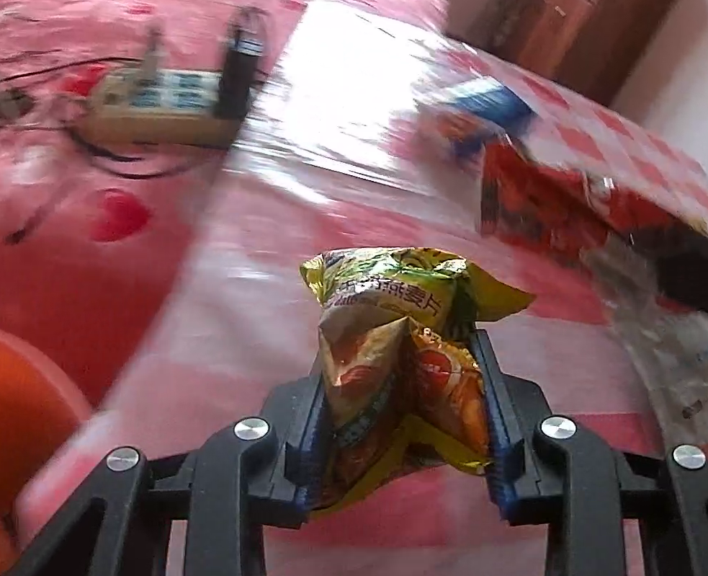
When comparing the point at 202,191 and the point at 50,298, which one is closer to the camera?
the point at 50,298

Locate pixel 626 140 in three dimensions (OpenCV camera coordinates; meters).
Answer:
(0.345, -0.181, 0.460)

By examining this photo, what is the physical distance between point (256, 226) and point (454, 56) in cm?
37.4

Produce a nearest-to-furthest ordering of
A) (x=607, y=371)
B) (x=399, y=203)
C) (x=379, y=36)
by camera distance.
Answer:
(x=607, y=371) < (x=399, y=203) < (x=379, y=36)

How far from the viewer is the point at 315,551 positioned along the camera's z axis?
0.386ft

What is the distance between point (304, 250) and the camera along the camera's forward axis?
0.639 ft

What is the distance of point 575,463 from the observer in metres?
0.067

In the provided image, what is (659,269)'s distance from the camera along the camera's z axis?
119 mm

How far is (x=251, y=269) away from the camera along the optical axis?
0.586ft

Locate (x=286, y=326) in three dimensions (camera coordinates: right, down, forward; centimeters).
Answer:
(-2.6, 1.5, 16.7)

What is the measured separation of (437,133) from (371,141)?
0.145 feet

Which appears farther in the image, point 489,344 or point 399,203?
point 399,203

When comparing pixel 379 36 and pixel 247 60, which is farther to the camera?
pixel 379 36

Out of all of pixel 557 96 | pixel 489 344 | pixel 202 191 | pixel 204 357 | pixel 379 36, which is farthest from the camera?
pixel 557 96

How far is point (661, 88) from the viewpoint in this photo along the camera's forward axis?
116.4cm

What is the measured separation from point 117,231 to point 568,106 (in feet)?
1.639

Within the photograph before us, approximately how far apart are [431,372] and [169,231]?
9.51 inches

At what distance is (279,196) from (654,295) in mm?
170

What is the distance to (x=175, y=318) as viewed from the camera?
15.2cm

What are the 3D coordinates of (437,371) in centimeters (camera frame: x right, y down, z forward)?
(1.9, 1.9, 9.8)

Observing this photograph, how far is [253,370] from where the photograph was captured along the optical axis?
151 mm

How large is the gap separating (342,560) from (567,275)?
200 millimetres

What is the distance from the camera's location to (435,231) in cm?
22.9
